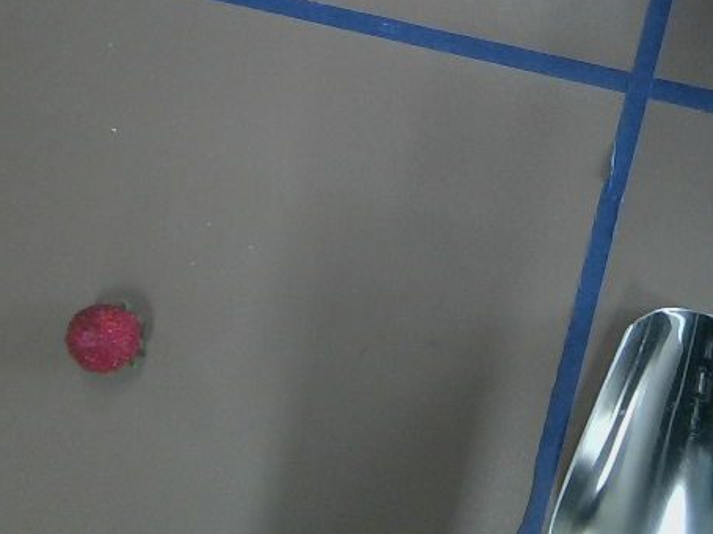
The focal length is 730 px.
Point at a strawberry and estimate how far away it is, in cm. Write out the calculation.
Position in the image: (102, 336)
Edge pixels: (105, 303), (105, 373)
Size in the image = 373 - 303 = 70 px
Real size ≈ 3.1 cm
Distance = focal length * real size / size in the image = 730 * 3.1 / 70 = 32.3 cm
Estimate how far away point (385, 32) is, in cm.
35.0
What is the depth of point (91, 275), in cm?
35.2
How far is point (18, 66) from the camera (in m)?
0.37
